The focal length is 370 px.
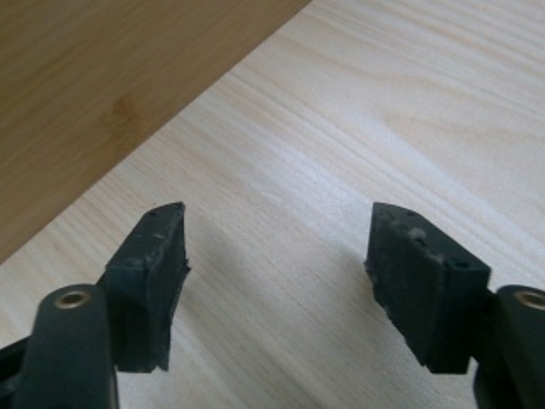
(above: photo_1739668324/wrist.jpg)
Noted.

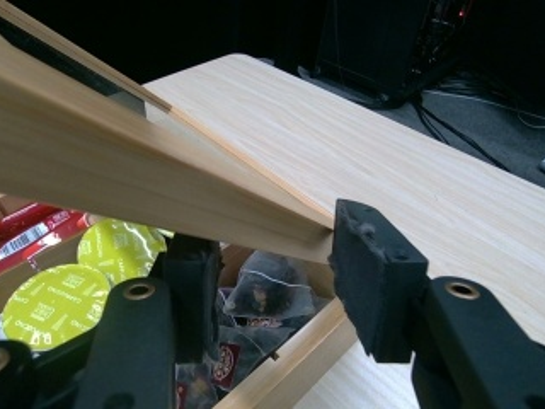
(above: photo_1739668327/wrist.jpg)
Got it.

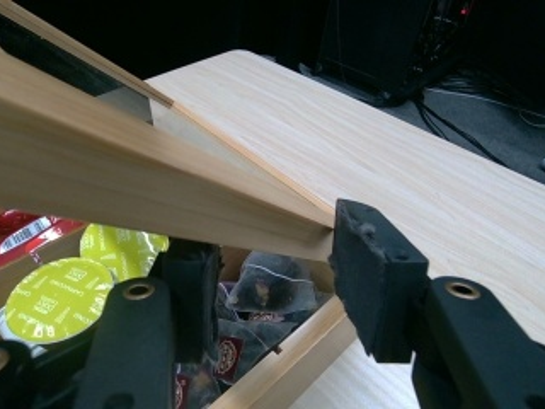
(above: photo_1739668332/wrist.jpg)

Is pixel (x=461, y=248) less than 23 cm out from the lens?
no

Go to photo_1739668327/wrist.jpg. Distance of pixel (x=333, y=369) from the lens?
25.2 cm or so.

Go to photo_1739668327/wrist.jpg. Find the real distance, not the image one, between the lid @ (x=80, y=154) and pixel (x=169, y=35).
150.5 cm or so.

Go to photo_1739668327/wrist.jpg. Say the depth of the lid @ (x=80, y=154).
4.7 cm or so.

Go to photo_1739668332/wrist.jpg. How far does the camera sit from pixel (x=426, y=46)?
Its depth is about 168.3 cm.

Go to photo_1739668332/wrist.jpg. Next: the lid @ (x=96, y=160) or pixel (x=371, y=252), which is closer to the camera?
The lid @ (x=96, y=160), I think.

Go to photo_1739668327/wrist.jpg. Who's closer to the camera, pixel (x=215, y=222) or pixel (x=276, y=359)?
The closer one is pixel (x=215, y=222).

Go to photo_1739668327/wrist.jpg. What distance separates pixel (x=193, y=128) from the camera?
Close to 30.4 cm.

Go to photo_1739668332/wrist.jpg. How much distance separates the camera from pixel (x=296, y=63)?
I'd say 169.2 cm.

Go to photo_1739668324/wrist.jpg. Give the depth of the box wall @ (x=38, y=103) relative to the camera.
Approximately 9.1 cm.

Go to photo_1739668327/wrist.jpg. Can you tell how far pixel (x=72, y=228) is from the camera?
Depth: 23.2 cm.

